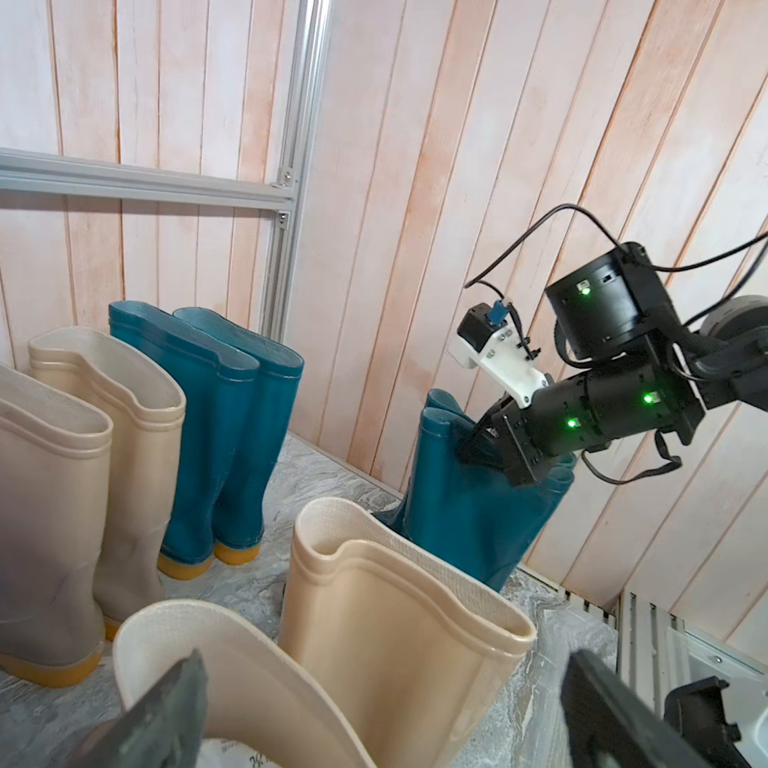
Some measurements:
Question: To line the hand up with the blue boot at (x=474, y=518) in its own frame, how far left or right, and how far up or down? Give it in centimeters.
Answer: 9.1cm right; 20.9cm down

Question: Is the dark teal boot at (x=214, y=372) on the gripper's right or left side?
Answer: Left

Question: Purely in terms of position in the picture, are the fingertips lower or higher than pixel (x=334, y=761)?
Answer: Higher

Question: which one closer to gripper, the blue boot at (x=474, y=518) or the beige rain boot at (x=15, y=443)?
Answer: The beige rain boot

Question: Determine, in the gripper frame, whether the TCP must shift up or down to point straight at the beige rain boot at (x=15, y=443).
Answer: Down

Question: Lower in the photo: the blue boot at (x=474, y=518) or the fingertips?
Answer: The fingertips

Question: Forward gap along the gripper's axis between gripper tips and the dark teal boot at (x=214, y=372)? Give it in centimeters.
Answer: 33.1cm

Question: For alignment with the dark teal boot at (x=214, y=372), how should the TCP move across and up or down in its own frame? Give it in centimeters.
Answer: 15.9cm left; 7.1cm down

